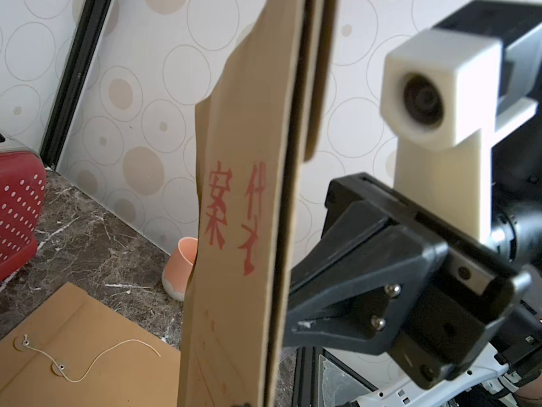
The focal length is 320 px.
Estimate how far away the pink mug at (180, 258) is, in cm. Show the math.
Physical size ≈ 11.3 cm
Edges: (170, 296), (187, 237)
Size in the image = √((187 - 170)² + (296 - 237)²) = 61 px
Depth = focal length × physical size / size in the image = 320 × 11.3 / 61 = 59.3 cm
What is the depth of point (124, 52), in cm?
67.5
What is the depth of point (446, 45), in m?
0.110
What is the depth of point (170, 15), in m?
0.633
